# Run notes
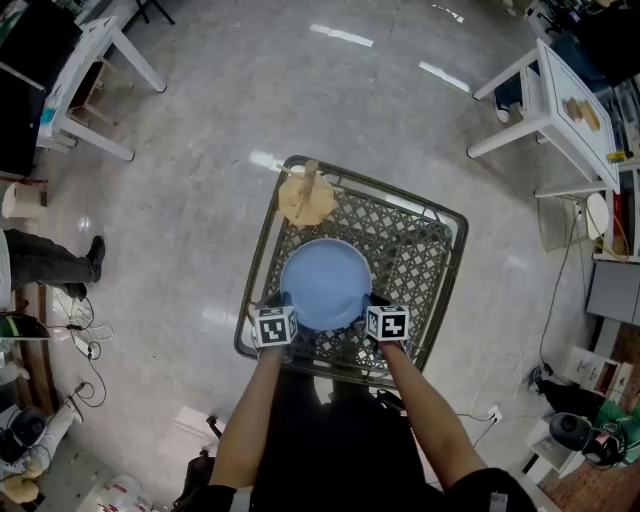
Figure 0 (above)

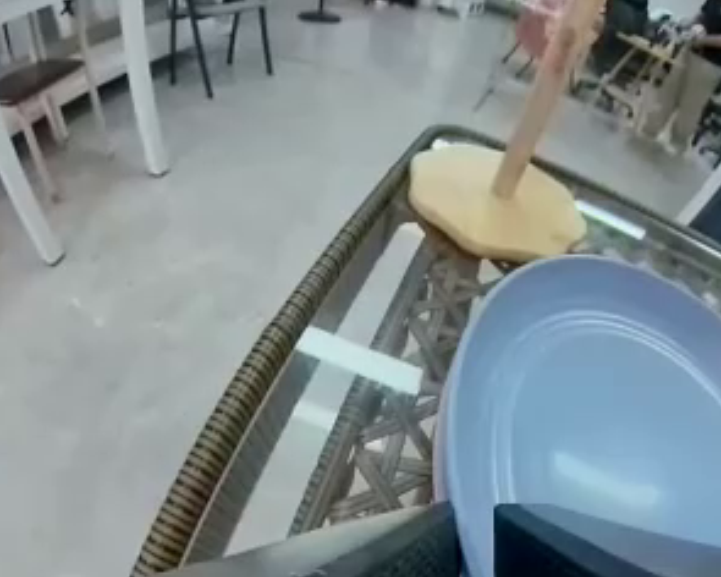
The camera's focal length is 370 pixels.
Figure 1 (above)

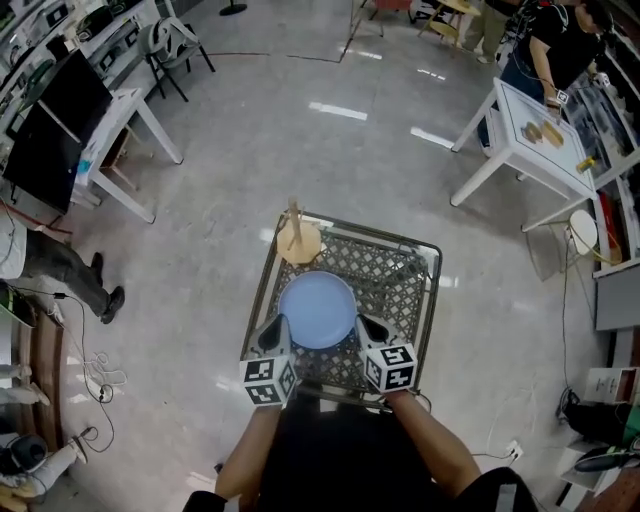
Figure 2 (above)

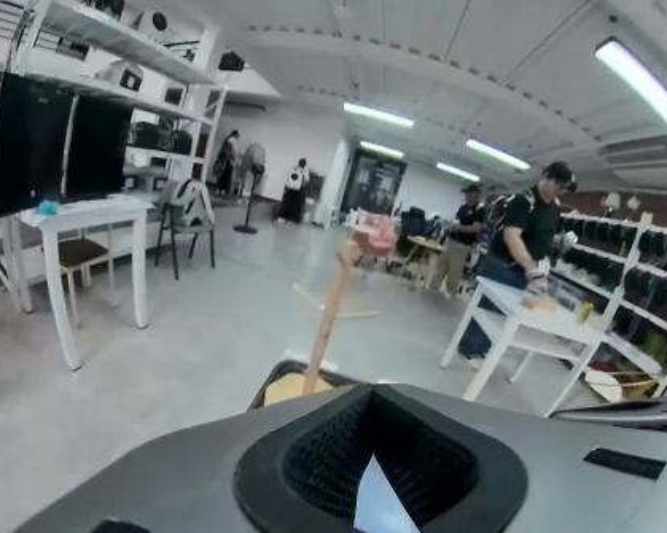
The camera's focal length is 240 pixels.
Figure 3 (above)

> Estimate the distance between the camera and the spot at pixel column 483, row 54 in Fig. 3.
~67.2 in.
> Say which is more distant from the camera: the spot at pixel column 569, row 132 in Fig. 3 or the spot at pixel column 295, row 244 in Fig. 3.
The spot at pixel column 295, row 244 in Fig. 3.
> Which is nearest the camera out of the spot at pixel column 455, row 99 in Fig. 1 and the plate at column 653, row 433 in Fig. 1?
The plate at column 653, row 433 in Fig. 1.
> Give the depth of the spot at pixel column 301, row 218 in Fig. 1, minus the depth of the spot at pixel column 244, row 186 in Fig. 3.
-168.1 in.
